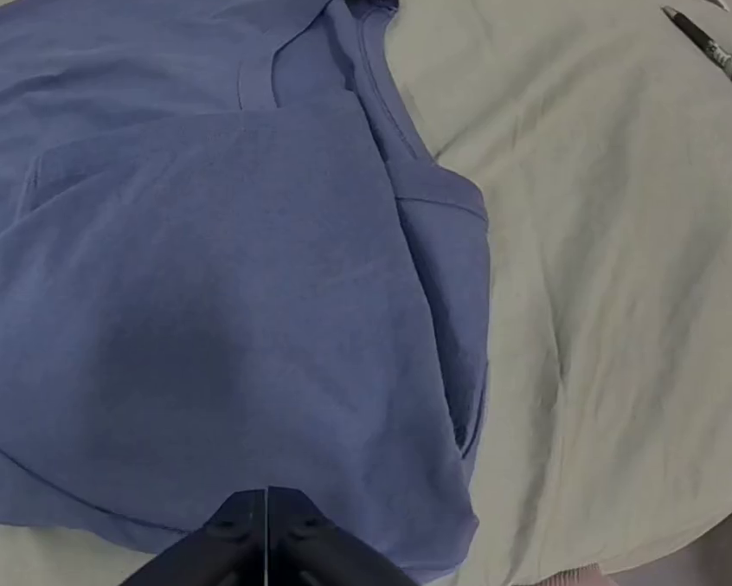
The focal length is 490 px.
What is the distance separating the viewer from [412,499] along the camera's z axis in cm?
14.9

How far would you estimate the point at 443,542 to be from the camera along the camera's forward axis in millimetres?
142

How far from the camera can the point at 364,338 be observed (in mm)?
172

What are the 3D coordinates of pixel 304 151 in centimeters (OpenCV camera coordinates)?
(-2.7, -6.4, 21.5)

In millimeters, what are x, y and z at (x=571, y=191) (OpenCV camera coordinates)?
(95, -45, 213)

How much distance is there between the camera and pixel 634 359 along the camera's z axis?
6.80 inches

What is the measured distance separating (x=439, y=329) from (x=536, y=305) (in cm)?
4.2

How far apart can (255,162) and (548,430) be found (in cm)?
16.3

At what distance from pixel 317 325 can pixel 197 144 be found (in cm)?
11.4

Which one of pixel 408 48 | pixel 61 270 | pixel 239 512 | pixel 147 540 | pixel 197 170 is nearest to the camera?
pixel 239 512

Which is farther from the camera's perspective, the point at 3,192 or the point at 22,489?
the point at 3,192

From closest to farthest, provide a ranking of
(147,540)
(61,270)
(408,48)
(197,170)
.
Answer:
1. (147,540)
2. (61,270)
3. (197,170)
4. (408,48)

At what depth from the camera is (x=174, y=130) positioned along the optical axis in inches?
8.86

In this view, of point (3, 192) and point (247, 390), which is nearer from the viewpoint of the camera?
point (247, 390)

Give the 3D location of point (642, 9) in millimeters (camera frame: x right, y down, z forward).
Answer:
(230, -216, 314)

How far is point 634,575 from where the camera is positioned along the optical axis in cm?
15.7

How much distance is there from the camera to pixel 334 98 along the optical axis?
0.767 ft

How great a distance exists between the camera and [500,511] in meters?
0.148

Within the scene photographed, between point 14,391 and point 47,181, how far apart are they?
0.380 ft

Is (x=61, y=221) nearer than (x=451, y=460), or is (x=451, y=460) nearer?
(x=451, y=460)

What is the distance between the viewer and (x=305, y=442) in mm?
153

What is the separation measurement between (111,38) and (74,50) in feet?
0.094

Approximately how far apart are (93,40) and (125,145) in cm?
15.2
